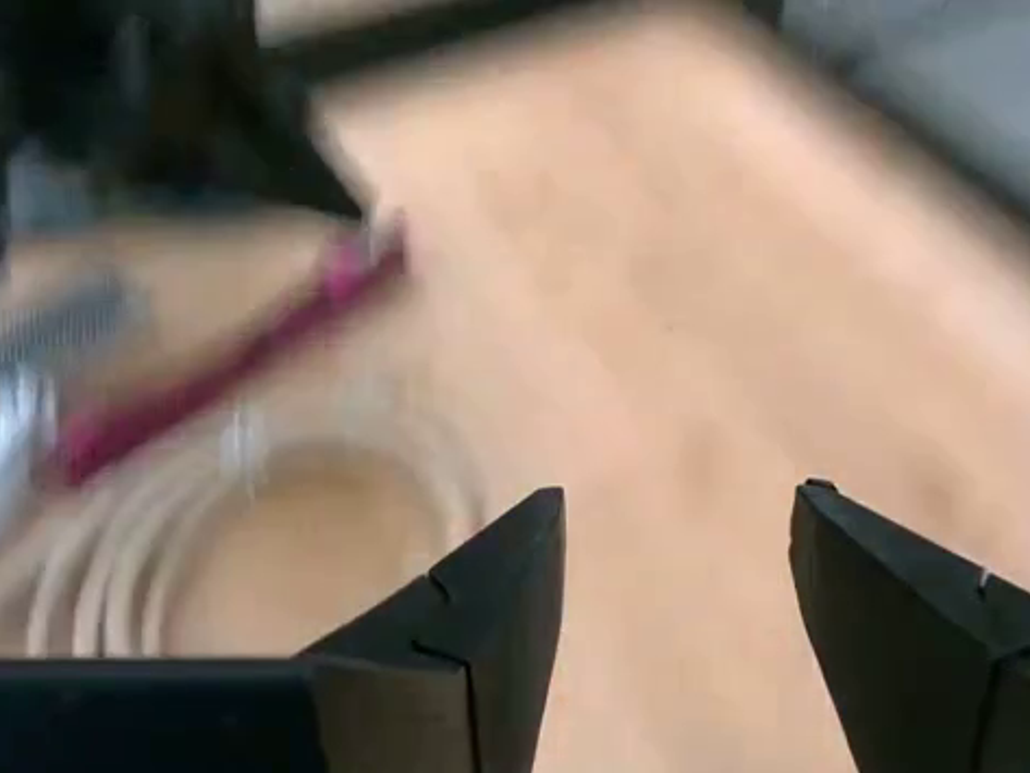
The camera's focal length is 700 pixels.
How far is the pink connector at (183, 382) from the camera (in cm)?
27.6
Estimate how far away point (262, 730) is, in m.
0.035
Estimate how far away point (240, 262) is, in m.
0.349
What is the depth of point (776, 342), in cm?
30.1
